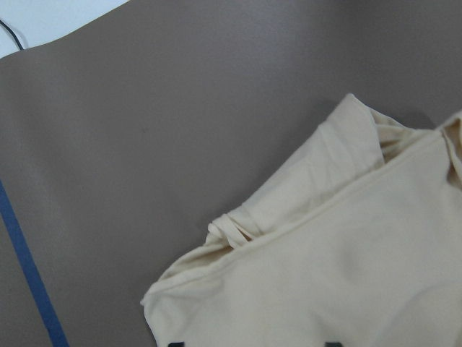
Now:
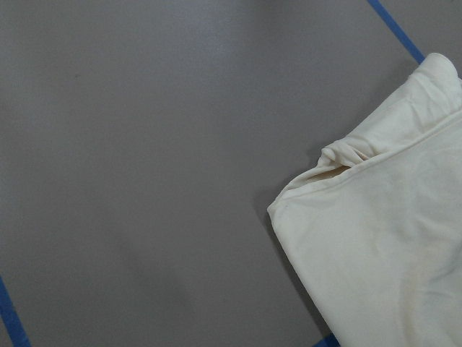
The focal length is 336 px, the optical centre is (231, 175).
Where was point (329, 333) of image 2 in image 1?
out of view
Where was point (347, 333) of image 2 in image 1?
out of view
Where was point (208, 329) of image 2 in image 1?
out of view
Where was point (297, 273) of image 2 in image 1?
out of view
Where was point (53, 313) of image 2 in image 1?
out of view
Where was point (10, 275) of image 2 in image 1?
out of view
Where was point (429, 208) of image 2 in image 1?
out of view
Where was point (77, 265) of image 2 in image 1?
out of view
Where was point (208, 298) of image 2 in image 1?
out of view
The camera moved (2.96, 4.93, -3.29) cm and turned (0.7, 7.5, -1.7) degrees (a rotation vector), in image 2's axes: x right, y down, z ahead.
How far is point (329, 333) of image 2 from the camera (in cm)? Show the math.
Match in image 1: out of view, so can't triangulate
Depth by eye ≈ 24.5 cm
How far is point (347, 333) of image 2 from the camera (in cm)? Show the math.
Match in image 1: out of view, so can't triangulate
Depth by eye ≈ 24.3 cm
